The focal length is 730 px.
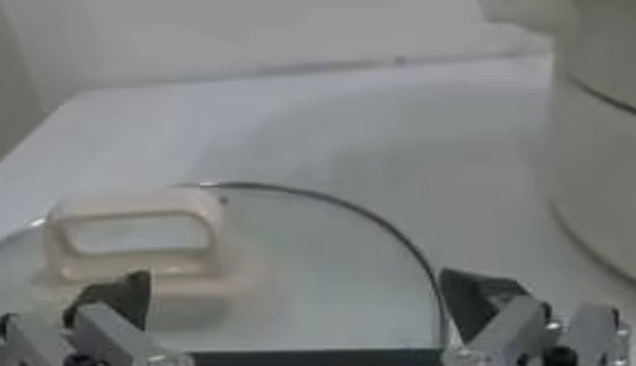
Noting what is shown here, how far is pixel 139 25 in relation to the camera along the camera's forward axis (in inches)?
27.55

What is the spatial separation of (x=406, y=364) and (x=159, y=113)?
1.653ft

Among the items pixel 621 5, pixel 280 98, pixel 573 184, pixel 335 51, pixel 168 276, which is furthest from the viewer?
pixel 335 51

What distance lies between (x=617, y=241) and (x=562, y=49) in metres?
0.094

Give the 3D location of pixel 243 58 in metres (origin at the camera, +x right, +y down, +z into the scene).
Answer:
(-0.075, -0.123, 0.707)

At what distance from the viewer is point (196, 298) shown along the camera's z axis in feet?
1.259

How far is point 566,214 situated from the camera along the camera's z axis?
0.388m

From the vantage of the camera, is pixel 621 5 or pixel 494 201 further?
pixel 494 201

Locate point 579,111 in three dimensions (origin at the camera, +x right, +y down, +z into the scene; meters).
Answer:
(0.124, -0.035, 0.354)

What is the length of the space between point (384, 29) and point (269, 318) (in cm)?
39.4

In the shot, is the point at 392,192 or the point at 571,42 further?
the point at 392,192

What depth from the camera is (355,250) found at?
0.405 m

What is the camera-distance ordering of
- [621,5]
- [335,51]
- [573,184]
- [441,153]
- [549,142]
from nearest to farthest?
1. [621,5]
2. [573,184]
3. [549,142]
4. [441,153]
5. [335,51]

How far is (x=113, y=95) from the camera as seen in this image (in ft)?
2.298

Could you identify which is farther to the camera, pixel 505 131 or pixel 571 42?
pixel 505 131

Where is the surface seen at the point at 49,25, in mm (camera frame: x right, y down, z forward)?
(-273, -159, 705)

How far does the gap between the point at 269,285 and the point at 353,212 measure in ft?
0.261

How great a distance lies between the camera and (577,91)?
0.354 m

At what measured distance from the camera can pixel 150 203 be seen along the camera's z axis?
0.326m

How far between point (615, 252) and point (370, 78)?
0.355 metres

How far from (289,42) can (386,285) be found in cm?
37.8

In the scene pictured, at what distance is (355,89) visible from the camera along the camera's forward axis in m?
0.649

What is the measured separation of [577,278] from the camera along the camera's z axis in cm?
37.0
